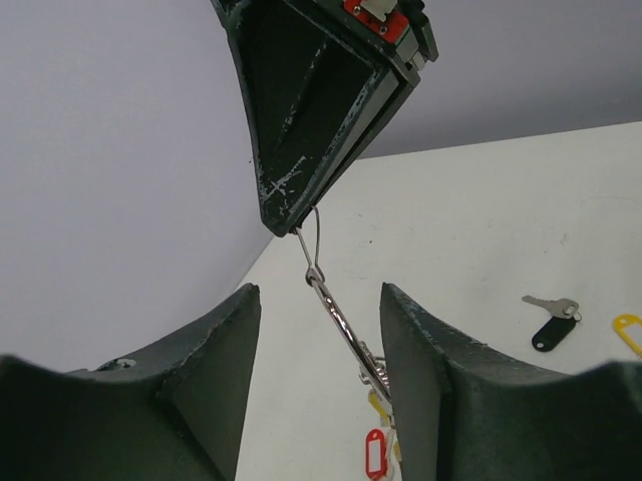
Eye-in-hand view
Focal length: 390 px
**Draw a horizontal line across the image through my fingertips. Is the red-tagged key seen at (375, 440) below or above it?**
In the image, the red-tagged key seen at (375, 440) is below the fingertips.

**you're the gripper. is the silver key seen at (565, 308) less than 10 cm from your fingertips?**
no

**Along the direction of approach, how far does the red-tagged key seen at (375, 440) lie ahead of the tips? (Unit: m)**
0.022 m along the approach axis.

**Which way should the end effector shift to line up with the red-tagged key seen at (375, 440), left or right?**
It's right for the red-tagged key seen at (375, 440).

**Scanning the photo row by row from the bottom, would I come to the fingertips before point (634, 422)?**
No.

